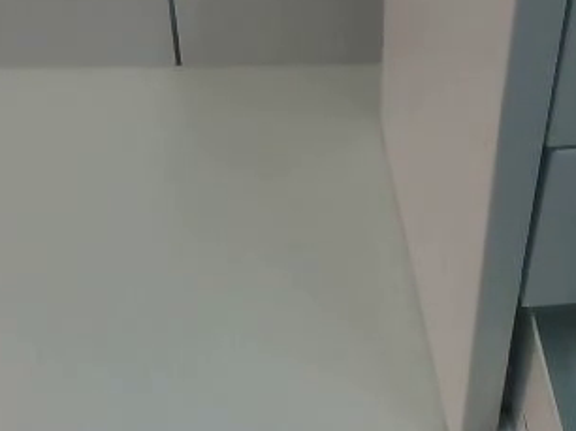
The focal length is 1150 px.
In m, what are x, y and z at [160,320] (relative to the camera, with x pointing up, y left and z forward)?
(-0.053, 0.064, 0.576)

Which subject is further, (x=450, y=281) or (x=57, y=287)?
(x=57, y=287)

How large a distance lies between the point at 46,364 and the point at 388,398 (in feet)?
0.55

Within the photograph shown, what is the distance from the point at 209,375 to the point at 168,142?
0.19 meters

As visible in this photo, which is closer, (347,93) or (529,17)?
(529,17)

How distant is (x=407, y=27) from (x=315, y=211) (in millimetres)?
122

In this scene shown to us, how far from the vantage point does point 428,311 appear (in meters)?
0.55

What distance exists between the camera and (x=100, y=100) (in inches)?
28.53

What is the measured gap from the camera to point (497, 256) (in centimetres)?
41.8

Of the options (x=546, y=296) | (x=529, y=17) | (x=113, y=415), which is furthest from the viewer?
(x=113, y=415)

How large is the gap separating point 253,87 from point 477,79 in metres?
0.34

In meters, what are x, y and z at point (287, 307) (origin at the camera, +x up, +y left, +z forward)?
(-0.047, 0.000, 0.581)

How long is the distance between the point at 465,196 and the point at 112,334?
212 mm

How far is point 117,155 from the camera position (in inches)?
26.86

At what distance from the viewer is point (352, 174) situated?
663 mm

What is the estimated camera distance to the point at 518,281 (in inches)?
16.81

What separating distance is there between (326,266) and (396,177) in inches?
2.71

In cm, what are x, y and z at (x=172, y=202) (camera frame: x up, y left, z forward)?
(0.7, 6.5, 64.8)

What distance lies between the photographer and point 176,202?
0.65 meters

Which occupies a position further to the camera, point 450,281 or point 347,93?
point 347,93

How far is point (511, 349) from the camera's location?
46.5 cm

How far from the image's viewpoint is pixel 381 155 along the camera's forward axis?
2.218ft

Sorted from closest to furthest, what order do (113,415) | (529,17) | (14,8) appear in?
(529,17)
(113,415)
(14,8)
